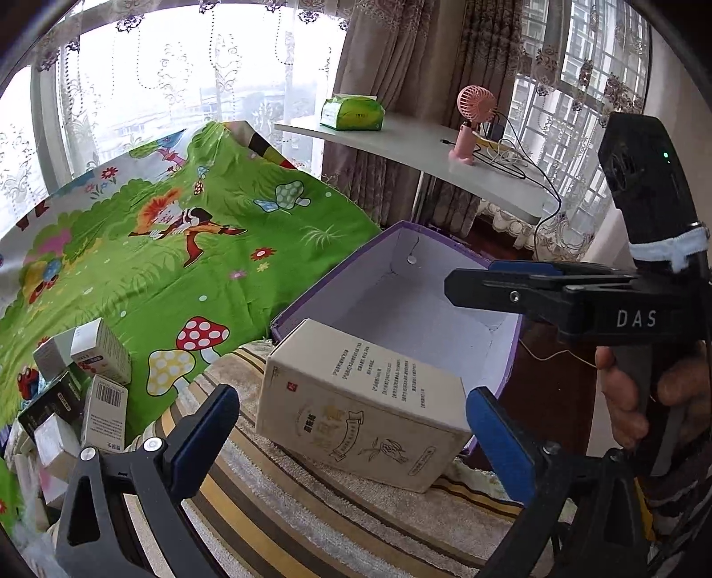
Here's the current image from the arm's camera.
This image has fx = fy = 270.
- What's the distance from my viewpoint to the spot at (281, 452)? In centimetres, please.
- Approximately 13.1 cm.
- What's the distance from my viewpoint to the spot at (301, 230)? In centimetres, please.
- Approximately 38.7 cm.
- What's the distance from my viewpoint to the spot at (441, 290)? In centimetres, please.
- Approximately 48.3 cm.
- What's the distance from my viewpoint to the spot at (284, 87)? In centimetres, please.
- Approximately 62.0 cm.
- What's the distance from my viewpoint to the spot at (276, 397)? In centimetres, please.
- Approximately 11.6 cm.
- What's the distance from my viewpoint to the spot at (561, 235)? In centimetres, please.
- Approximately 117.0 cm.
